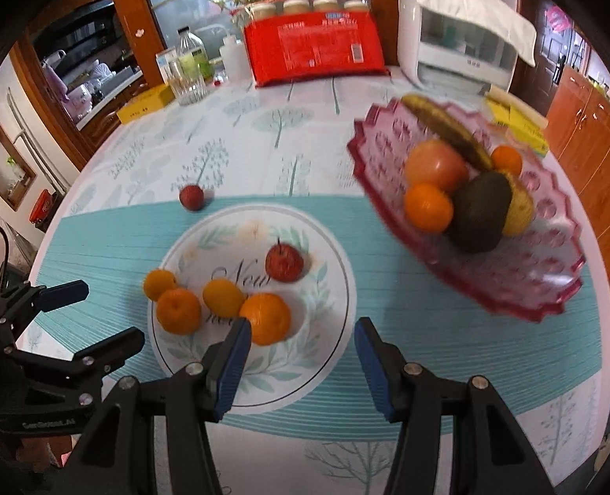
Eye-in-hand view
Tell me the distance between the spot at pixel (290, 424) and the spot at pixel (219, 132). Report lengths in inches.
15.7 inches
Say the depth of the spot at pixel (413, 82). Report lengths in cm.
I'd estimate 38.2 centimeters.
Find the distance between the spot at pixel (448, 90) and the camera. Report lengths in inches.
Somewhere near 14.5 inches.
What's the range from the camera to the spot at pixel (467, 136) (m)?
0.172 meters.
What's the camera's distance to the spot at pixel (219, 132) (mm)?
Around 343 millimeters.
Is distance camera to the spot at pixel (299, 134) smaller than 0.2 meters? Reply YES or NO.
NO
